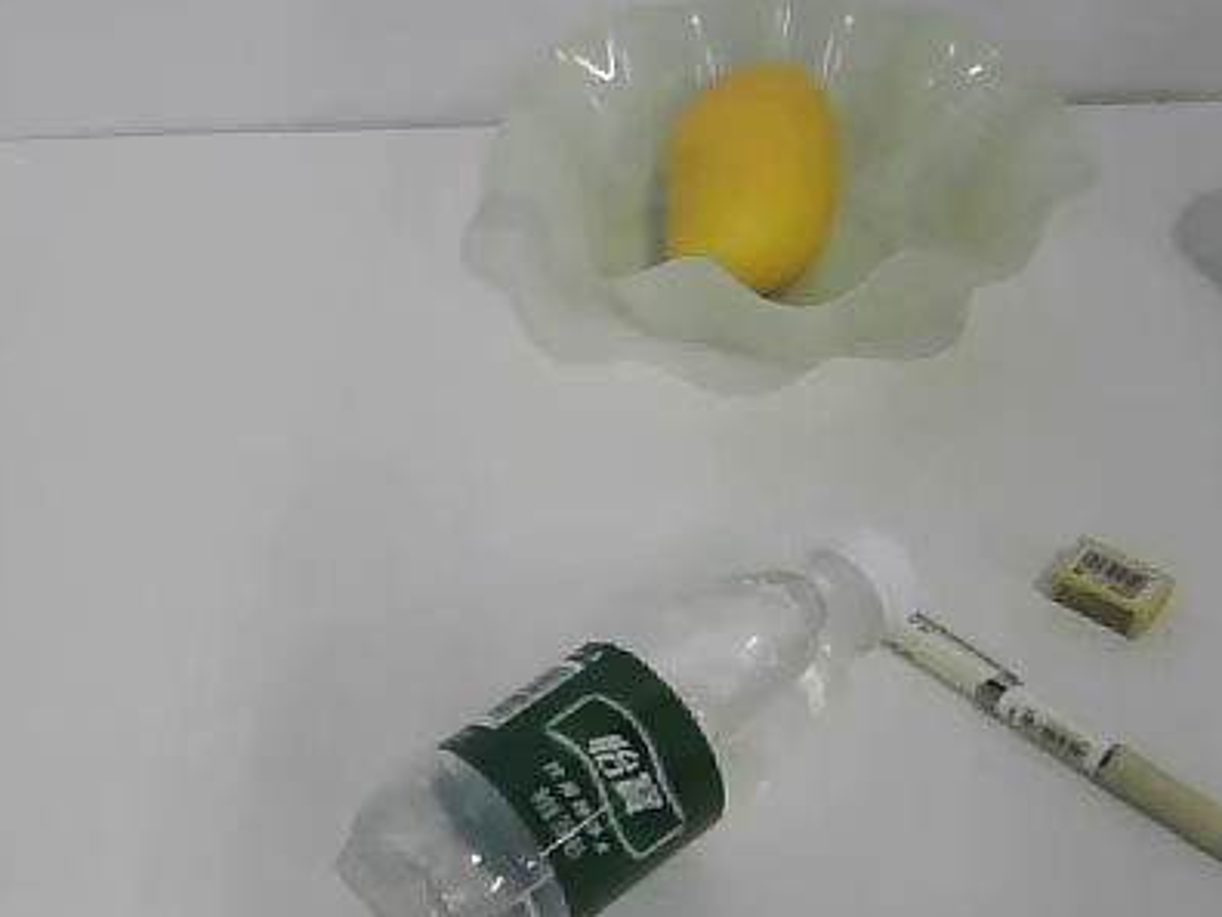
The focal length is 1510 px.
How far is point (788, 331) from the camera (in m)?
0.52
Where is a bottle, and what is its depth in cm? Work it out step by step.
Location: (618, 754)
Opposite edges: (575, 652), (708, 823)
Size in the image = sqrt((708 - 575)^2 + (823 - 652)^2) = 217 px
True size ≈ 5.6 cm
Depth = focal length * true size / size in the image = 1510 * 5.6 / 217 = 39.0 cm
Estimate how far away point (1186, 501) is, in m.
0.51
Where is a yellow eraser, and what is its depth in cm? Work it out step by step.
Location: (1090, 578)
Opposite edges: (1057, 560), (1159, 611)
Size in the image = sqrt((1159 - 1057)^2 + (611 - 560)^2) = 114 px
True size ≈ 3.4 cm
Depth = focal length * true size / size in the image = 1510 * 3.4 / 114 = 45.0 cm
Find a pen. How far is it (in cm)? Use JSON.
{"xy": [1112, 764], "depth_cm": 42.9}
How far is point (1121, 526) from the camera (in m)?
0.50
